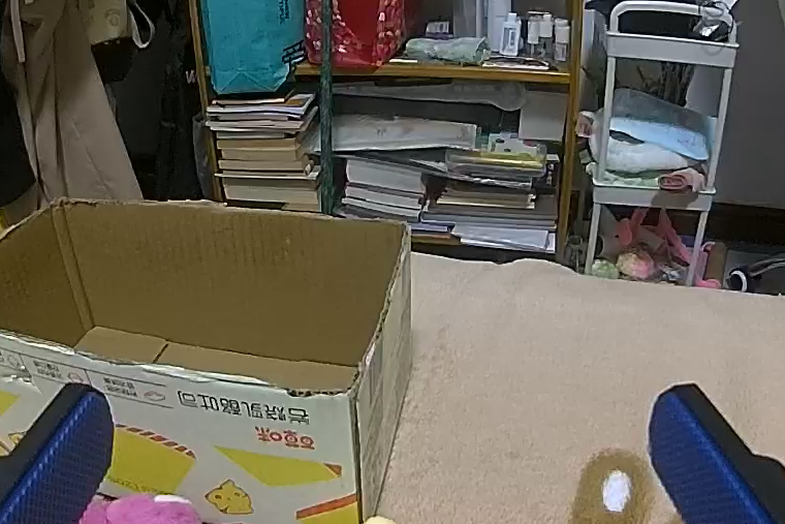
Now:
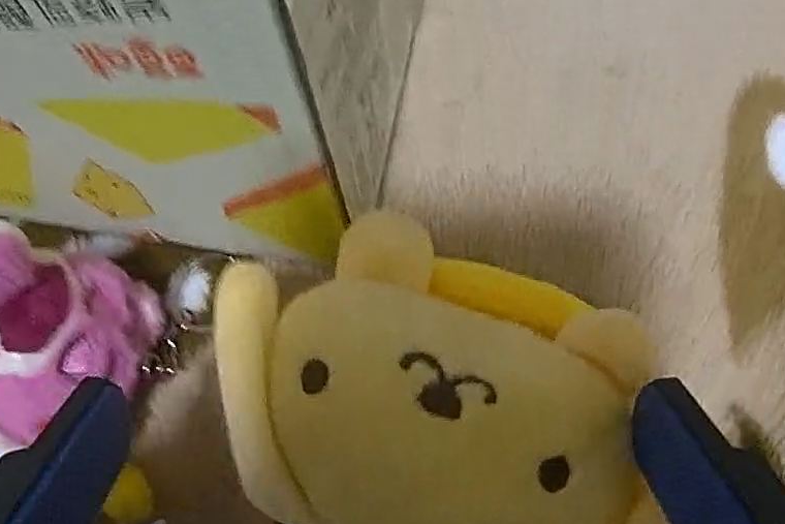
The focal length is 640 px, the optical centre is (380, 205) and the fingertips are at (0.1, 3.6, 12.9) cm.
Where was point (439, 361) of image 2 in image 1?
out of view
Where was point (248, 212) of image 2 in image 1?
[310, 516]
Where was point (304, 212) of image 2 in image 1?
[339, 519]
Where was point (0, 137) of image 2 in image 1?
[175, 458]
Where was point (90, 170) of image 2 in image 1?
[225, 484]
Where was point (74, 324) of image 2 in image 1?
out of view
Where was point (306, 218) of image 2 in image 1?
[339, 523]
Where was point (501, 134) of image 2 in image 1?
[443, 489]
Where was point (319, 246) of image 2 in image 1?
out of view
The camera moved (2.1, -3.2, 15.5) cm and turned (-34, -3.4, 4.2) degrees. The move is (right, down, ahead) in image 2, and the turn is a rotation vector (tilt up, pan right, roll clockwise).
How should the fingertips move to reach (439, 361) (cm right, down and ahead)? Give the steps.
In image 1: out of view, so can't triangulate
Estimated depth ~ 11.3 cm
Right of the camera = (x - centre x) * depth / focal length = (439 - 380) * 11.3 / 640 = 1.0 cm
Down from the camera = (y - centre y) * depth / focal length = (361 - 205) * 11.3 / 640 = 2.8 cm
From the fingertips = (right, down, depth) - fingertips = (1.0, 2.8, 11.3) - (0.1, 3.6, 12.9) = (0.9, -0.8, -1.6) cm
Is that point where the fingertips would close? maybe
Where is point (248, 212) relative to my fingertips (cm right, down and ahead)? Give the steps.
In image 1: (310, 516)
Lens distortion: large, but it mostly cancels out here
Corrected for the turn = (310, 516) rotated by (34, 3.4, -4.2) degrees = (361, 116)
Shift in x = 361 - 248 = 113 px
Pixels from centre = 361 - 380 = -19 px
Depth = (focal length * move right - pixels from centre * move ahead) / shift = (640 * 2.1 - (-19) * 15.5) / 113 = (1344 - (-294.5)) / 113 = 1638.5 / 113 = 14.5 cm
Right of the camera = (x - centre x) * depth / focal length = (248 - 380) * 14.5 / 640 = -3.0 cm
Down from the camera = (y - centre y) * depth / focal length = (212 - 205) * 14.5 / 640 = 0.2 cm
From the fingertips = (right, down, depth) - fingertips = (-3.0, 0.2, 14.5) - (0.1, 3.6, 12.9) = (-3.1, -3.4, 1.6) cm
Is that point where the fingertips would close? no
